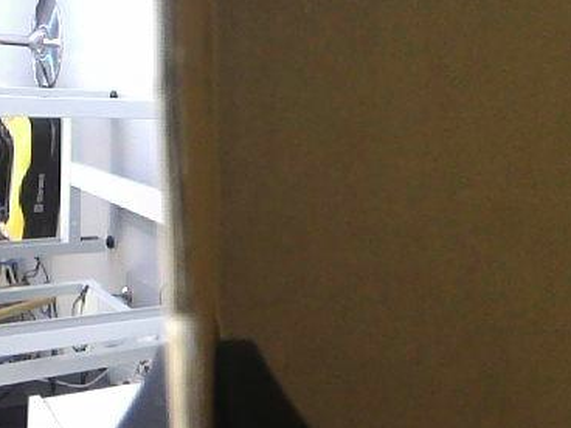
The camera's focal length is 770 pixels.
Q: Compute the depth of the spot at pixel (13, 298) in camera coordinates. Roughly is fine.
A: 3.8 m
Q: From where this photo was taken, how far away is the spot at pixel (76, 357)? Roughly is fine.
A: 2.6 m
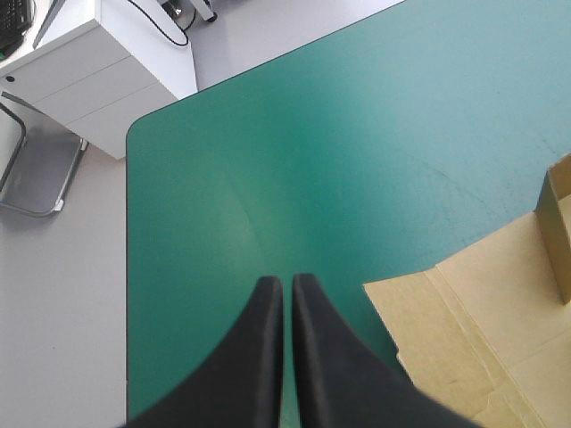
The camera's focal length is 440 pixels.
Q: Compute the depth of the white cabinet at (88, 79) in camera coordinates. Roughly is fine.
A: 1.5 m
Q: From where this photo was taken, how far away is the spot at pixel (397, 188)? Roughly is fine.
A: 0.5 m
